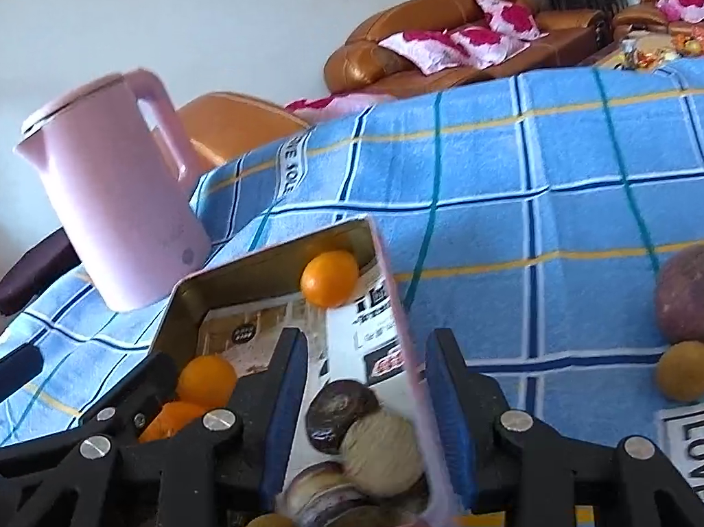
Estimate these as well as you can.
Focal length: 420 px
- If you cropped inward from the left edge of this photo, which would be cut off first, the purple fruit seen at x=699, y=289 or the pink jug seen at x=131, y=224?
- The pink jug.
- Suppose the pink jug is centered in the frame; which way should the camera turn to center the yellow fruit seen at x=329, y=279 instead, right or left?
- Right.
- Would the centre of the photo get closer to the purple fruit seen at x=699, y=289 if the purple fruit seen at x=699, y=289 were nudged slightly leftward?
- Yes.
- To stretch a string straight from the camera to one object, which needs the longer string, the pink jug or the purple fruit seen at x=699, y=289?
- The pink jug.
